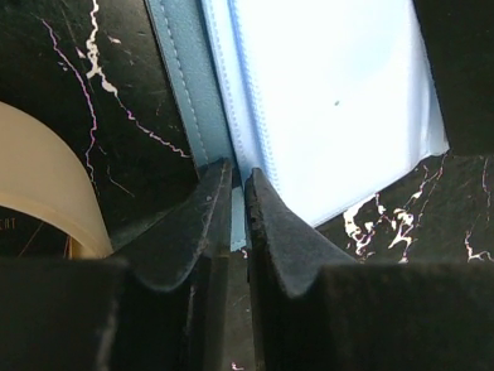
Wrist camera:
The blue folding card holder located at <290, 92> sits 13.7 centimetres from the camera.
The left/right displacement of the blue folding card holder located at <290, 92> relative to the tool tip is 1.5 centimetres to the right.
